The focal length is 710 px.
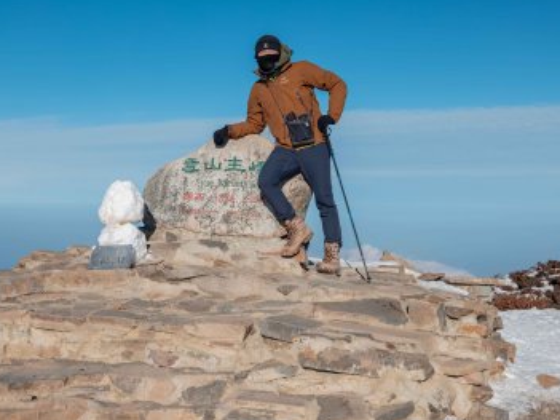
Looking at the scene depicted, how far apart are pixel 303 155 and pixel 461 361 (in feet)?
11.6

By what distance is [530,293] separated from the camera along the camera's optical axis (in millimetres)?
15530

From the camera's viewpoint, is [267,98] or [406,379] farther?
[267,98]

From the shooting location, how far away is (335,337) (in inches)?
319

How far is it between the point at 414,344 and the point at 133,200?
4.59 metres

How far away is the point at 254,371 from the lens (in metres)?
7.98

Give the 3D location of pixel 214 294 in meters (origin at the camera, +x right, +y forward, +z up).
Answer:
(-0.89, 9.66, -1.14)

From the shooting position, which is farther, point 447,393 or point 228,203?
point 228,203

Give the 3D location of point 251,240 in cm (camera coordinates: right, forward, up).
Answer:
(-46, 1124, -48)

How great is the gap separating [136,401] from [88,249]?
544cm

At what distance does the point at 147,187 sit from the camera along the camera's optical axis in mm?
12086

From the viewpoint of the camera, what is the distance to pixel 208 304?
9.10 m

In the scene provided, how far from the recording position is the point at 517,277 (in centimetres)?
1666

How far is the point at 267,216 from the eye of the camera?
1126 cm

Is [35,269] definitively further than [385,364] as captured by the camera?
Yes

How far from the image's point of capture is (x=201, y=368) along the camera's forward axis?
8159mm

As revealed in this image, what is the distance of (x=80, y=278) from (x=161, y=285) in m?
1.24

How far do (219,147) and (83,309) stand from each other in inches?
148

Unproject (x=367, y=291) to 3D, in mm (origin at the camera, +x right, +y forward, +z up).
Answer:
(1150, 9453, -1066)

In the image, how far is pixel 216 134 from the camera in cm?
1094

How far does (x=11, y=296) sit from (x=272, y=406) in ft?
14.2
